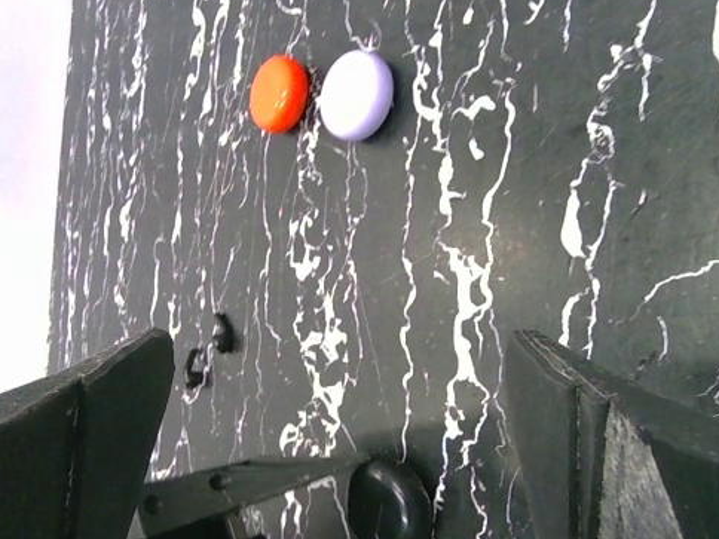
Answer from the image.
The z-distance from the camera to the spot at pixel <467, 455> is 10.6 in.
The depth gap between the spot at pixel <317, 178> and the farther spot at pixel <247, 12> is 3.1 in.
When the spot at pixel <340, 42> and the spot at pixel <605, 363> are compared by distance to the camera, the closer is the spot at pixel <605, 363>.
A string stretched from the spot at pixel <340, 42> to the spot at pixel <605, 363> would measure 9.7 in.
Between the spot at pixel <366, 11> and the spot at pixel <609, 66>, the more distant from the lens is the spot at pixel <366, 11>.
